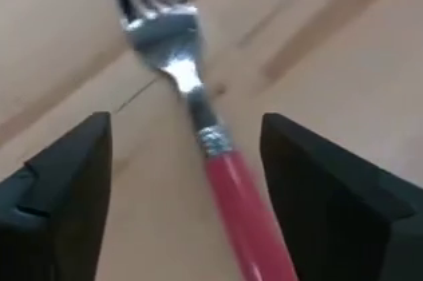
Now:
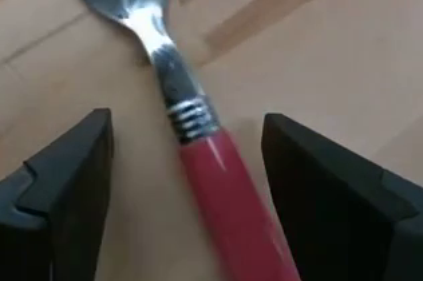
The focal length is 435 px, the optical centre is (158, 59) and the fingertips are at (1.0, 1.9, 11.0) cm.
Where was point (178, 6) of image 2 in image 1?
[236, 49]
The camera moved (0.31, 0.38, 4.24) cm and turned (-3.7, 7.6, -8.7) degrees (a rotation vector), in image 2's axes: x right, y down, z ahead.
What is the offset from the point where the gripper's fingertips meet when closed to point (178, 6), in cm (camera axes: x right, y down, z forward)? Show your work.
In image 1: (236, 49)
Lens distortion: small
Without the rotation = (236, 49) rotated by (3.7, -7.6, 8.7) degrees = (181, 29)
Shift in y = 29 - 6 = 23 px
Pixels from centre = 29 - 59 = -30 px
Depth = (focal length × move down - pixels from centre × move ahead) / shift = (435 × 0.38 - (-30) × 4.24) / 23 = (165.3 - (-127.2)) / 23 = 292.5 / 23 = 12.7 cm
Right of the camera = (x - centre x) × depth / focal length = (178 - 158) × 12.7 / 435 = 0.6 cm
Down from the camera = (y - centre y) × depth / focal length = (6 - 59) × 12.7 / 435 = -1.5 cm
From the fingertips = (right, down, depth) - fingertips = (0.6, -1.5, 12.7) - (1.0, 1.9, 11.0) = (-0.4, -3.4, 1.7) cm
Between the fingers? no
